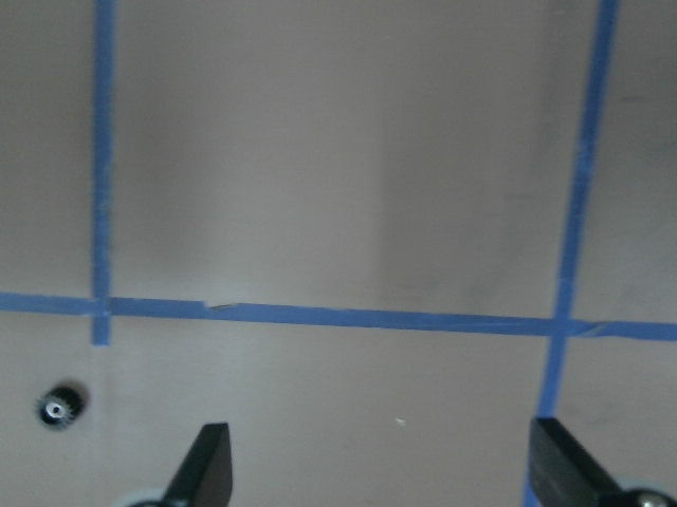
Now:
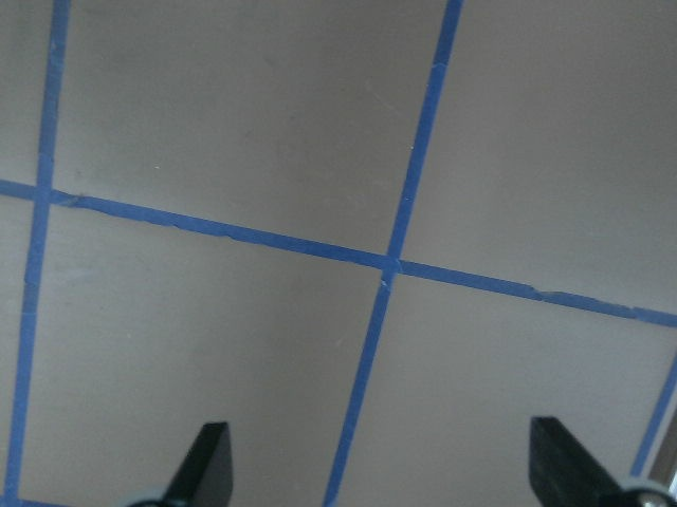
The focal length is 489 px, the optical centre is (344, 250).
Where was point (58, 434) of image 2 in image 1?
out of view
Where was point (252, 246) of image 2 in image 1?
out of view
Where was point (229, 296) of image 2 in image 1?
out of view
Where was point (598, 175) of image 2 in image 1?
out of view
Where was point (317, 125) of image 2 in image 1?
out of view
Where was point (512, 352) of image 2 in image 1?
out of view
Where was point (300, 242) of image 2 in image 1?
out of view
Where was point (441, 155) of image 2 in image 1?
out of view
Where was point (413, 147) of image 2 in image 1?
out of view
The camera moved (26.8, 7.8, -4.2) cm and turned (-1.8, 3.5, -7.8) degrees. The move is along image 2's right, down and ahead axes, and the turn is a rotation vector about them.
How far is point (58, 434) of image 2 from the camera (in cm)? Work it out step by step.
Match in image 1: out of view, so can't triangulate
Depth ≈ 35.9 cm
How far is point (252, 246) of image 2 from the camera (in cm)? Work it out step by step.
Match in image 1: out of view, so can't triangulate
Depth ≈ 33.7 cm
